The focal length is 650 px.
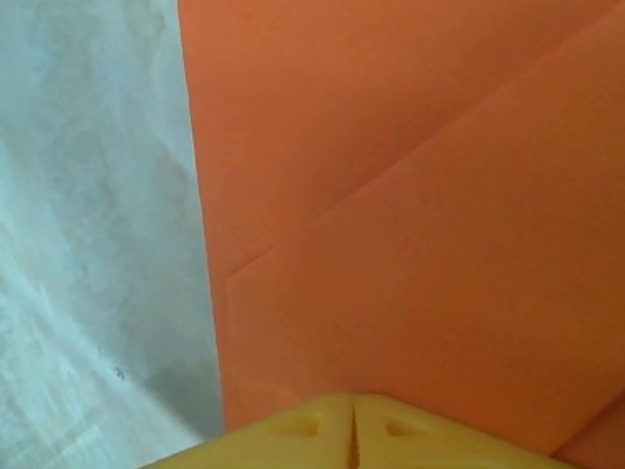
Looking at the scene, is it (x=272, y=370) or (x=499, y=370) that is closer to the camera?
(x=499, y=370)

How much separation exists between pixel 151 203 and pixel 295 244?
0.145 ft

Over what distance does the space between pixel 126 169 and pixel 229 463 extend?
72 millimetres

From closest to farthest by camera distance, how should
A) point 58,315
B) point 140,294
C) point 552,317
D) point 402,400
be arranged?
point 552,317
point 402,400
point 140,294
point 58,315

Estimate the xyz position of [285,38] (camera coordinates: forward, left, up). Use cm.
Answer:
(7.9, 0.3, 2.4)

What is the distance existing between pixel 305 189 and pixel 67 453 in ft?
0.601

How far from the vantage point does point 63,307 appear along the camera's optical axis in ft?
0.607

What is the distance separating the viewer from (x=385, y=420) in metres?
0.082

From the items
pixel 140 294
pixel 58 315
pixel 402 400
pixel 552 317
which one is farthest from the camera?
pixel 58 315

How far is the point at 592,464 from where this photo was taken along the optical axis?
0.225 ft

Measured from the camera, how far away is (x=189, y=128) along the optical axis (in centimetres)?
10.6

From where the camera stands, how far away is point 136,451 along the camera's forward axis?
0.176 m

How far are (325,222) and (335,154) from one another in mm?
10

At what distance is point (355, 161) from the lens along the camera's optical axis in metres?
0.077

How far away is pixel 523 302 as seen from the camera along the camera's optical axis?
0.067 m

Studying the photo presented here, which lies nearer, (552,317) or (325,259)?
(552,317)

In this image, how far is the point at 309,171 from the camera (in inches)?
3.32

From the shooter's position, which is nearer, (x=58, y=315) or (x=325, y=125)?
(x=325, y=125)

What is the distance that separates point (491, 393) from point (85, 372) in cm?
14.1

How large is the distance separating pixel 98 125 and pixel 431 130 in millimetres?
85

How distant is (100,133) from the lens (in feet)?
0.434

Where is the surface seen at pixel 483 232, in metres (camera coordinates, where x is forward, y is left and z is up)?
(0.067, -0.018, 0.000)

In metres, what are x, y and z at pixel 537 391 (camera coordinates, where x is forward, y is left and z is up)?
(0.070, -0.024, -0.017)
